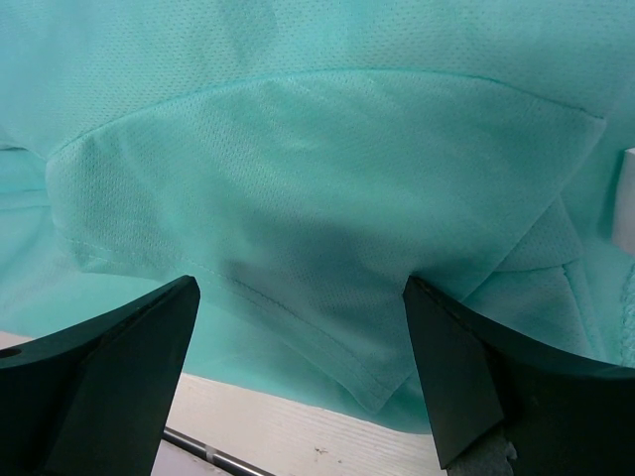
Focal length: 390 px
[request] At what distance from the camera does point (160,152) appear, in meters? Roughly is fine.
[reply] About 0.15 meters from the camera.
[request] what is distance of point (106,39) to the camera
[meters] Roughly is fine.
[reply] 0.14 meters.
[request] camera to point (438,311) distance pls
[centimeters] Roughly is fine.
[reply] It's 11 centimeters away.
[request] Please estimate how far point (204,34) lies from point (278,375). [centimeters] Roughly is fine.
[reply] 15 centimeters
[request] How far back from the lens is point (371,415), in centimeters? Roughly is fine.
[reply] Approximately 18 centimeters.
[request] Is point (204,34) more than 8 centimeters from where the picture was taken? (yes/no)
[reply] yes
